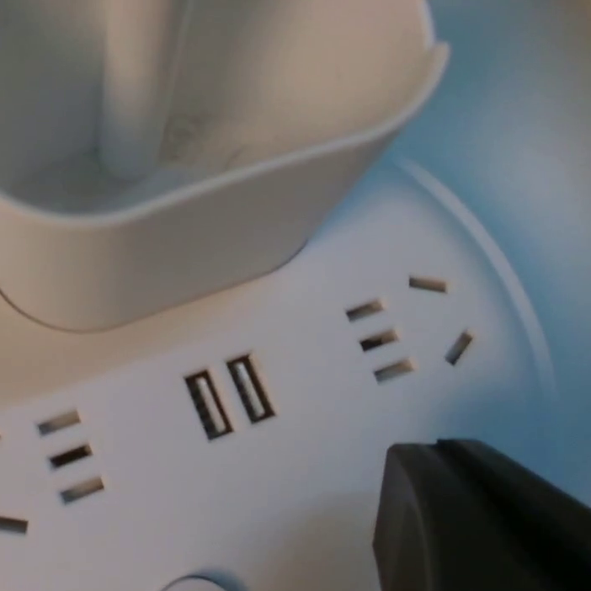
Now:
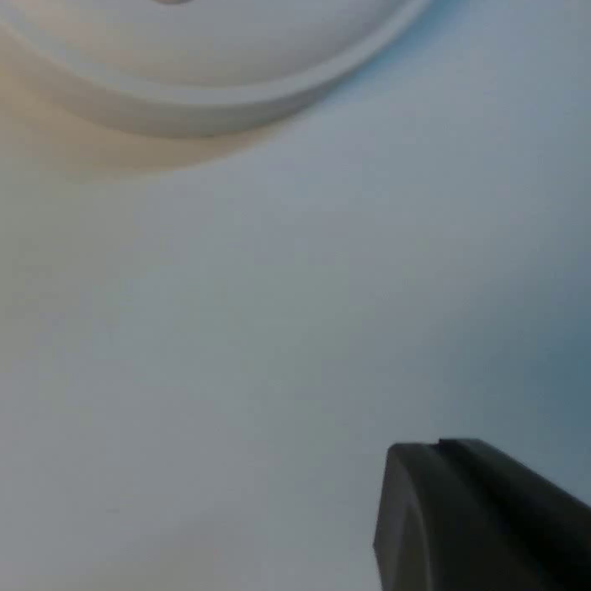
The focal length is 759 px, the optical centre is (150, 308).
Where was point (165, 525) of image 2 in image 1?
out of view
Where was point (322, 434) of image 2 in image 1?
out of view
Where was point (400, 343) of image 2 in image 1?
out of view
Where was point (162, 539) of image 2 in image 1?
out of view
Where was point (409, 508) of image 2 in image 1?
on the gripper
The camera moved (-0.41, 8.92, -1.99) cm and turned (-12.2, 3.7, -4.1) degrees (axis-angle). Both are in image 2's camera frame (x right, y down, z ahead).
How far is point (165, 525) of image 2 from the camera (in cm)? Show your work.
Same point in image 1: out of view, so can't triangulate
Depth by eye ≈ 18.3 cm
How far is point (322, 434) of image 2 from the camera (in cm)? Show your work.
Same point in image 1: out of view, so can't triangulate
Depth by eye ≈ 18.8 cm
